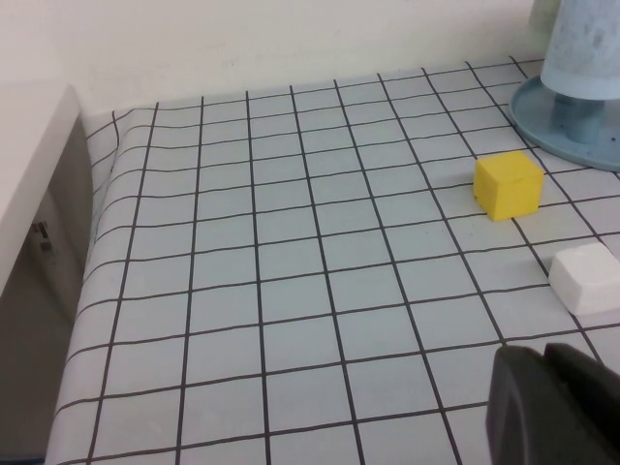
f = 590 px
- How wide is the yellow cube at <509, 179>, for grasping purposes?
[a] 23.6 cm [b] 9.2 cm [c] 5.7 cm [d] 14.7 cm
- c
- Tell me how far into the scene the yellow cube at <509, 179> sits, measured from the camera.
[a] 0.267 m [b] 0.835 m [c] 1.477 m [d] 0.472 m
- d
